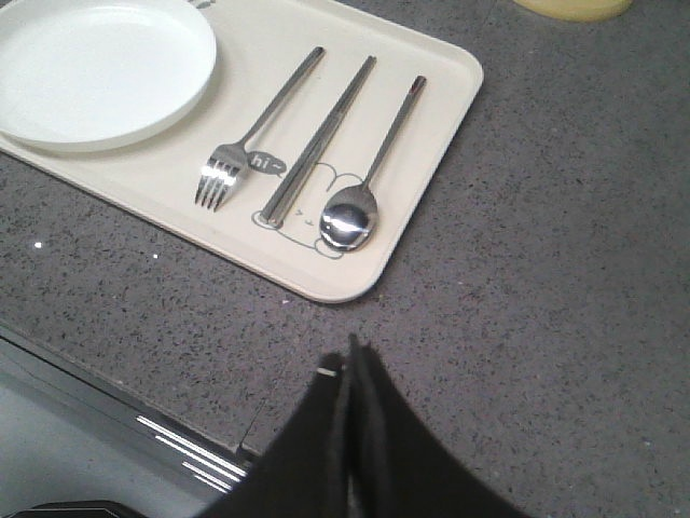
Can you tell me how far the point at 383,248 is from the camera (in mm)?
348

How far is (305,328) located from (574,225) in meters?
0.20

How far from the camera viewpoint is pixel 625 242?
36.8 cm

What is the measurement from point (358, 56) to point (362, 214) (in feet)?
0.55

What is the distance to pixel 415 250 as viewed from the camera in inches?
13.88

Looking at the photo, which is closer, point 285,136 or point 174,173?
point 174,173

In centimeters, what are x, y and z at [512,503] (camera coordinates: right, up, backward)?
(8.8, -13.2, -27.5)

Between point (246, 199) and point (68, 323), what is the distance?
0.13 meters

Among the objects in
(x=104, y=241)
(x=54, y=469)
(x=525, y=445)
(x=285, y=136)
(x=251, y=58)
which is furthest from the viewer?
(x=54, y=469)

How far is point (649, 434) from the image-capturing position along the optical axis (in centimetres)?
29.8

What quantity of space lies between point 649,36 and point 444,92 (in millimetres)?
225

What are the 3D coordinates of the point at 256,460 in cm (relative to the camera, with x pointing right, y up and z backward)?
(-4.5, -11.3, -28.2)

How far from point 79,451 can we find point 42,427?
0.09m

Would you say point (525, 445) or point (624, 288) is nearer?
point (525, 445)

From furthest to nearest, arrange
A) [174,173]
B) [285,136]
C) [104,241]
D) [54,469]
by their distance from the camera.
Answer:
[54,469]
[285,136]
[174,173]
[104,241]

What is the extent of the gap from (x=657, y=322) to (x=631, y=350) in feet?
0.10

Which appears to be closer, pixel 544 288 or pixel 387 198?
pixel 544 288

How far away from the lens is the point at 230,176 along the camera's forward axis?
0.36 metres

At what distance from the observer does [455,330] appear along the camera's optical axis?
1.061 ft

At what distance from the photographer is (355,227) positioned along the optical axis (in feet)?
1.15

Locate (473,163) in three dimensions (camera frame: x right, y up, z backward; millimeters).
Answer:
(99, 62, -398)

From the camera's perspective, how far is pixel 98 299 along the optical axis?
0.32m

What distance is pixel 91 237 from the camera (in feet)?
1.11
